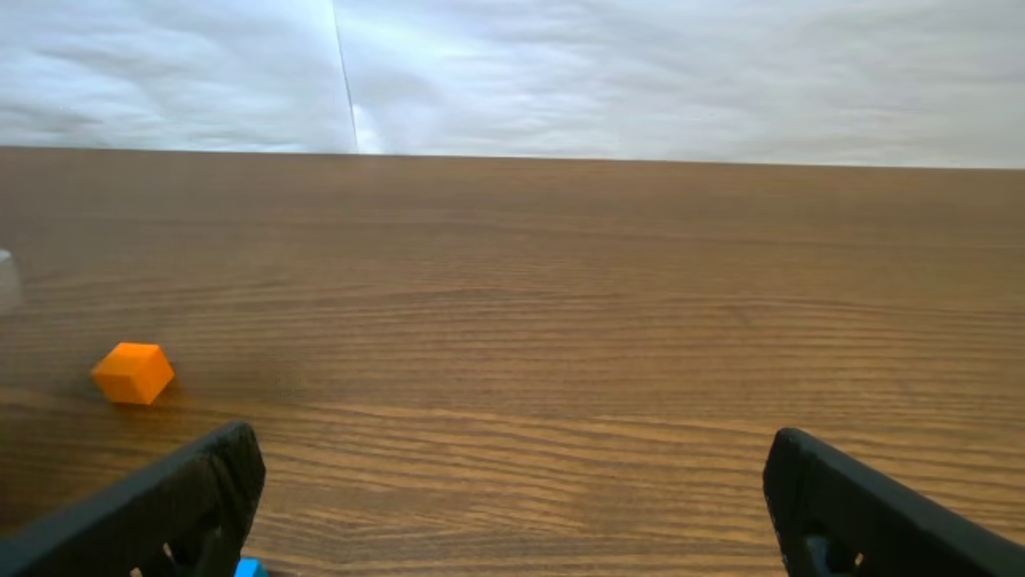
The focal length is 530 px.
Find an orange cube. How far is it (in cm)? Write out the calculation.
Location: (133, 374)
Opposite edges: (110, 397), (159, 348)
Size in the image = sqrt((159 - 110)**2 + (397 - 348)**2) = 69 px
True size ~ 4.1 cm
Distance from the camera = focal length * true size / size in the image = 530 * 4.1 / 69 = 31.5 cm
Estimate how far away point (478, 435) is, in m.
0.299
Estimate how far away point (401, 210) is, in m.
0.520
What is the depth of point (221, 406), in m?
0.317
